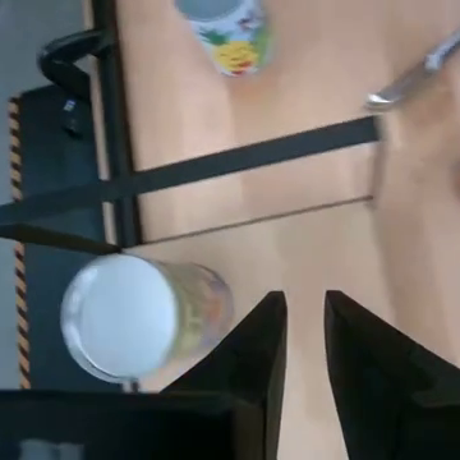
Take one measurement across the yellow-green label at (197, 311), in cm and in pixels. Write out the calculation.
Actual size ≈ 5.3 cm
Edges: (188, 264), (205, 345)
Apparent size = √((205 − 188)² + (345 − 264)²) = 83 px
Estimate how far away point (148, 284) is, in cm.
21.5
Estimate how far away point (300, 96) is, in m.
0.364
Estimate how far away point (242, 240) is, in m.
0.309
